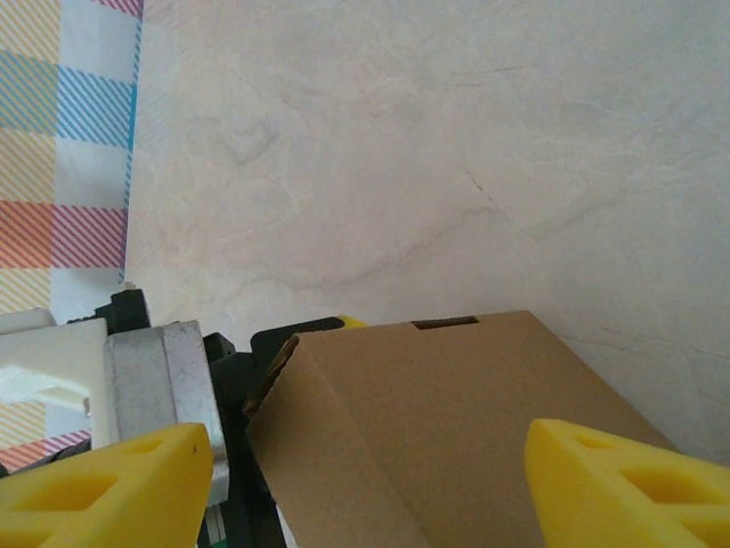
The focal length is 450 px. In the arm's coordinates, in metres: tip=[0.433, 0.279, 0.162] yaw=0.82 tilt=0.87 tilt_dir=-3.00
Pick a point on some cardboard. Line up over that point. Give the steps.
Cardboard: at (389, 428)
Where the gripper would land: (497, 395)
Offset right in the image ~ -0.006 m
Offset up in the image ~ -0.002 m
Image right, in the arm's axes = (cos(yaw), sin(yaw)) = (cos(0.82), sin(0.82)) = (0.682, 0.731)
Image up, in the arm's axes = (-sin(yaw), cos(yaw)) = (-0.731, 0.682)
Move = offset right * image right + offset up * image up = -0.006 * (0.682, 0.731) + (-0.002) * (-0.731, 0.682) = (-0.003, -0.006) m
New position = tip + move = (0.433, 0.279) + (-0.003, -0.006) = (0.430, 0.273) m
Length of the move = sqrt((-0.003)**2 + (-0.006)**2) = 0.007 m
Lined up before the move (within 0.02 m)? 0.007 < 0.02, so yes
